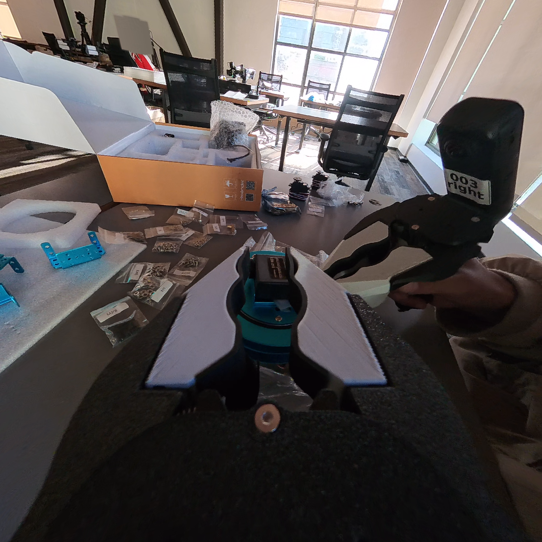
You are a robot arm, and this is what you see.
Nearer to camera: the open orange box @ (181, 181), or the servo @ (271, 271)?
Between the open orange box @ (181, 181) and the servo @ (271, 271), the one more in the foreground is the servo.
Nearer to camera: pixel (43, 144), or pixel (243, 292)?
Between pixel (43, 144) and pixel (243, 292), the one more in the foreground is pixel (243, 292).
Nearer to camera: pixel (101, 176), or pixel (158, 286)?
Between pixel (101, 176) and pixel (158, 286), the one more in the foreground is pixel (158, 286).
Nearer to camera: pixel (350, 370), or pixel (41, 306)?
Between pixel (350, 370) and pixel (41, 306), the one more in the foreground is pixel (350, 370).
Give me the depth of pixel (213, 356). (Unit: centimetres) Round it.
The distance between the lens and pixel (213, 356) is 7 centimeters.
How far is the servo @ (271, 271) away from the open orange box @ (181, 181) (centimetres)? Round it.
Straight-line distance, the servo @ (271, 271) to the open orange box @ (181, 181): 33 centimeters.
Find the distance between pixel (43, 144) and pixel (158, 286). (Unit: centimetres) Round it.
A straight line from pixel (43, 144) to pixel (158, 286) would be 382 centimeters long.
